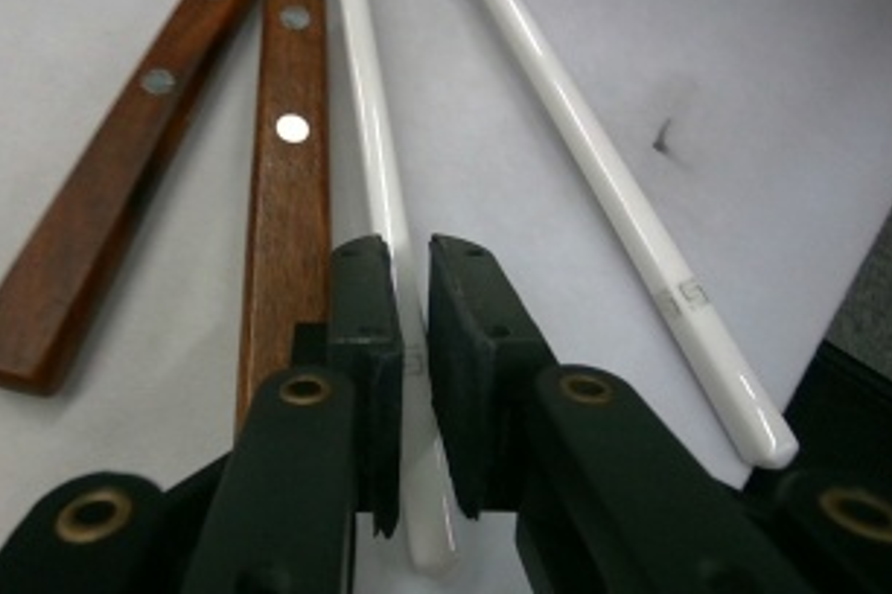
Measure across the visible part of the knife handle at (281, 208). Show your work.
Actual span ~ 1.4 cm
Endpoints: (251, 207), (327, 212)
Apparent span = sqrt((327 - 251)**2 + (212 - 207)**2) = 76 px
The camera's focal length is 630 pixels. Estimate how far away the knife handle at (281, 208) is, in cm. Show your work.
Depth = focal length * actual span / apparent span = 630 * 1.4 / 76 = 11.6 cm
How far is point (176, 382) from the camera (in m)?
0.110
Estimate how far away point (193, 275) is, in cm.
11.9
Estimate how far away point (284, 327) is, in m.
0.090
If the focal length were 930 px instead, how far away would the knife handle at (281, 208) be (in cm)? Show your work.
Depth = focal length * actual span / apparent span = 930 * 1.4 / 76 = 17.1 cm
